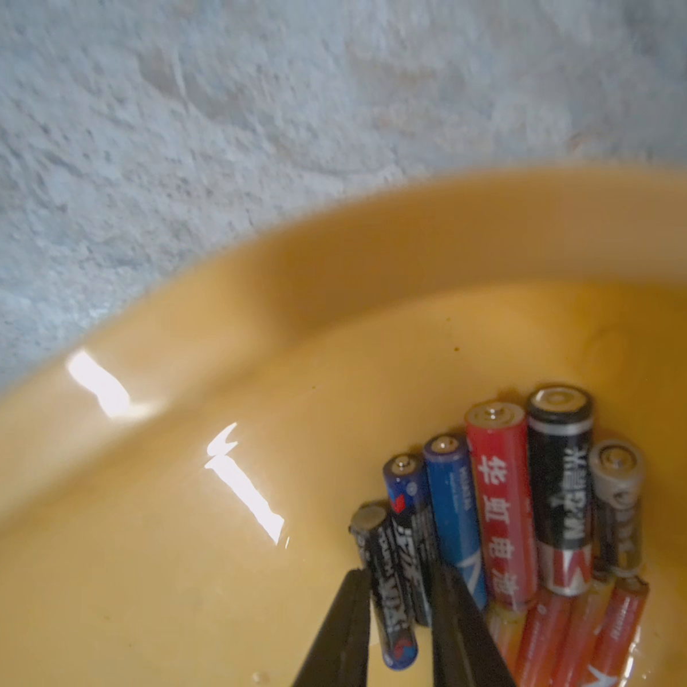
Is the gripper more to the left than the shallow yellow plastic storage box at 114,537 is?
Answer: No.
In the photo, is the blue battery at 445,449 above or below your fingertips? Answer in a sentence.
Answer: In the photo, the blue battery at 445,449 is above the fingertips.
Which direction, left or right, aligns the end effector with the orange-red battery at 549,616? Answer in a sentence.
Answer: Relative to the gripper, the orange-red battery at 549,616 is on the right.
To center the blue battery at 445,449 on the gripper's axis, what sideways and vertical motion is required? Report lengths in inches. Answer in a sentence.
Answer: In the gripper frame, pointing the fingers straight at the blue battery at 445,449 calls for a shift of 0.4in to the right and 1.2in up.
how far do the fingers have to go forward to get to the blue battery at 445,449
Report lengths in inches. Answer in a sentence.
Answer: Moving straight along its axis, the tool tip reaches the level of the blue battery at 445,449 after 0.4in.
